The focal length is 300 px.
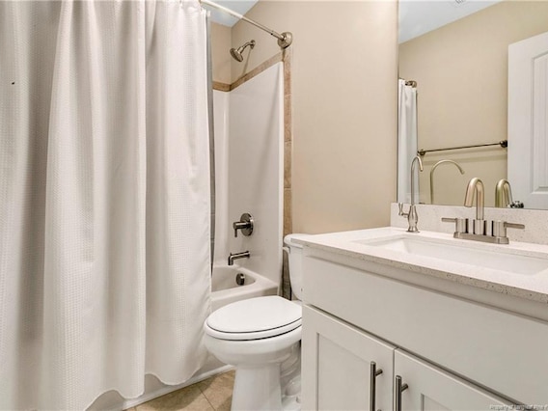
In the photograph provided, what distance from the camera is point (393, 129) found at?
1344mm

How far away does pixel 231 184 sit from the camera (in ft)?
8.08

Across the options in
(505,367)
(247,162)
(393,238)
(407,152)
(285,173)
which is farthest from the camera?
(247,162)

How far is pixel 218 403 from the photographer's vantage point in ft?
4.62

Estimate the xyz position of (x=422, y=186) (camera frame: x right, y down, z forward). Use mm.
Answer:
(618, -78, 1222)

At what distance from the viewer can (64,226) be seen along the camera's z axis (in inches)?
45.7

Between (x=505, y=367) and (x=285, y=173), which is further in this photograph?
(x=285, y=173)

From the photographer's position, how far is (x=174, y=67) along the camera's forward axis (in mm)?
1400

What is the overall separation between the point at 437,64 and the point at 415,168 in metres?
0.42

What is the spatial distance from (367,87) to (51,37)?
135 cm

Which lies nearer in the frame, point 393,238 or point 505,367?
point 505,367

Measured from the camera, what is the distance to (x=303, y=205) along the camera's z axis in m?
1.73

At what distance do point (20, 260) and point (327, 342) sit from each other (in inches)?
46.5

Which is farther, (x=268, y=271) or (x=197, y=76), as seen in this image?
(x=268, y=271)

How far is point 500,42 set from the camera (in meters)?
0.99

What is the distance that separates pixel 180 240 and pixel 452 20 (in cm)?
145

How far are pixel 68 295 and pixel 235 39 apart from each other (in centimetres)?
220

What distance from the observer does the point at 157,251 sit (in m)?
1.40

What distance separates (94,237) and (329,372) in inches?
40.6

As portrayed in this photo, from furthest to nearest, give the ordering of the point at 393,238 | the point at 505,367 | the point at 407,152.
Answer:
the point at 407,152
the point at 393,238
the point at 505,367

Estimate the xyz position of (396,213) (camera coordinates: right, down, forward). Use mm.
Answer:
(542, 37, 1304)

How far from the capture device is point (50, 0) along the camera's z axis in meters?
1.24

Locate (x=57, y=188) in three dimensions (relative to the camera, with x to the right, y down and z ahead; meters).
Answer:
(-0.81, -0.06, 1.15)
